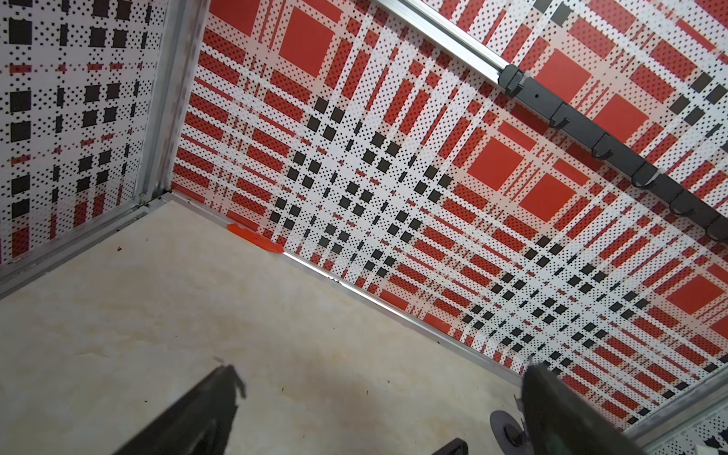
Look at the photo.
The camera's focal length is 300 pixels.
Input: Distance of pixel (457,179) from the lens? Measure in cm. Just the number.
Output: 53.7
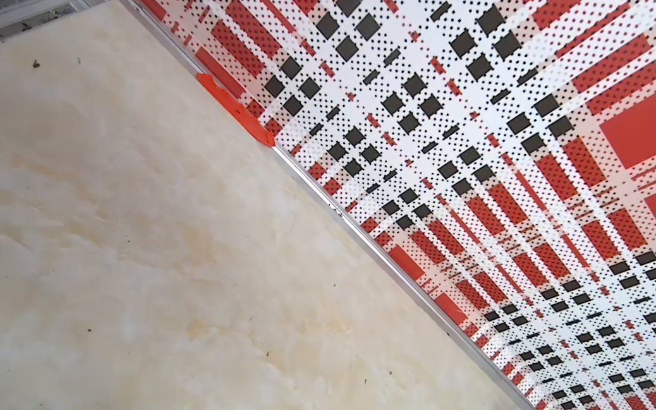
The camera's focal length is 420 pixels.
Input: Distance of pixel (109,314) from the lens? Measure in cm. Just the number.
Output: 32.2
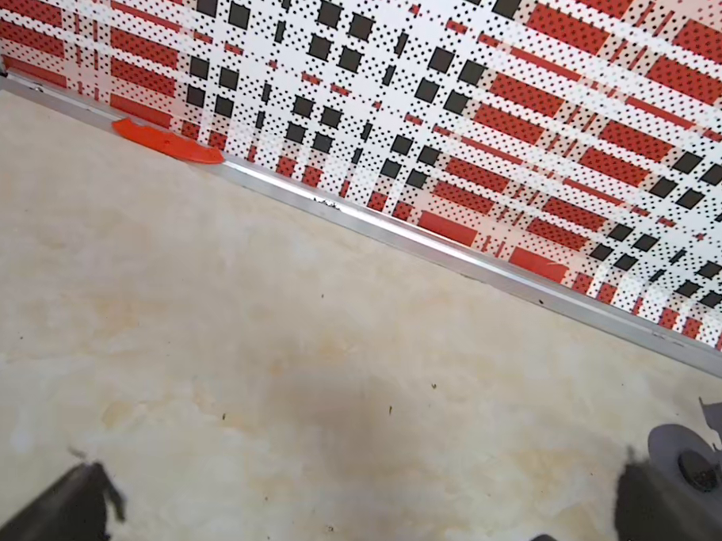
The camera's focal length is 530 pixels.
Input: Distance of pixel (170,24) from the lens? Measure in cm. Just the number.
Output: 49.0
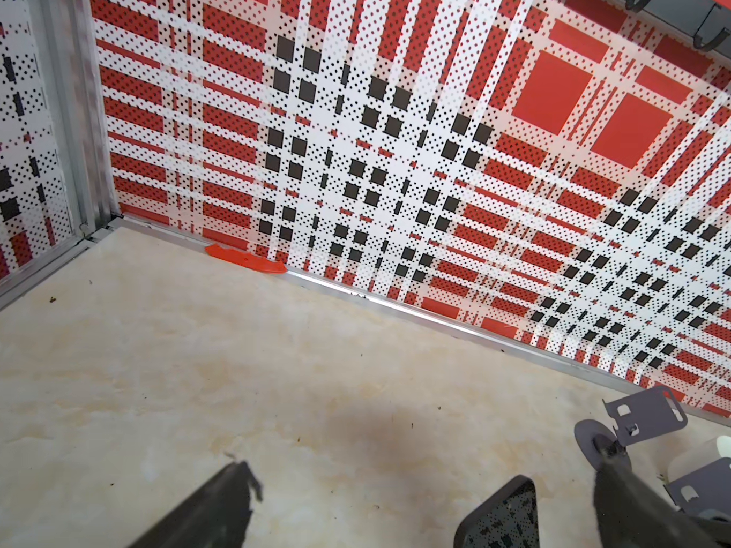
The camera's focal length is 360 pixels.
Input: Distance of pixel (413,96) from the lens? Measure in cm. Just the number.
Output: 44.2
